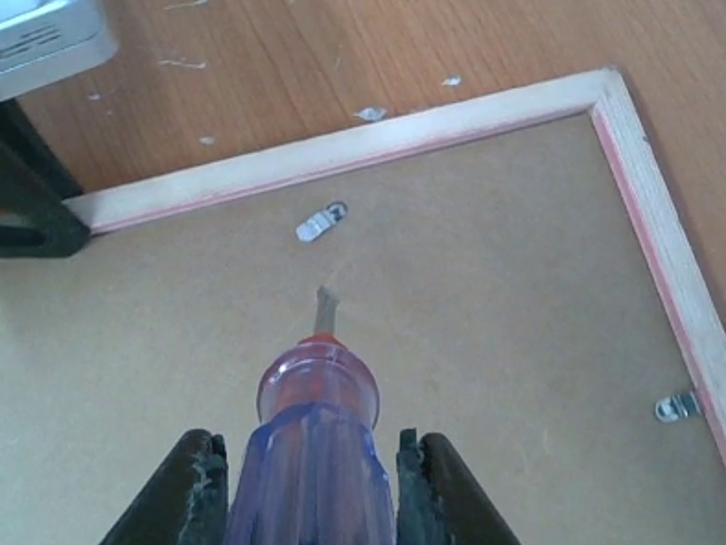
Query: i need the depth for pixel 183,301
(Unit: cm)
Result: 27.9
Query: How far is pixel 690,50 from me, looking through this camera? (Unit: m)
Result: 0.315
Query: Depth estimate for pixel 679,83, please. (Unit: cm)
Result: 31.2
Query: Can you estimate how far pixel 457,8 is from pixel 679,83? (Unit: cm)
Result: 9.9
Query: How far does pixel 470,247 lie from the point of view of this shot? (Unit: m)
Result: 0.288
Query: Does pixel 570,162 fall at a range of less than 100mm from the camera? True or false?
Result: False.
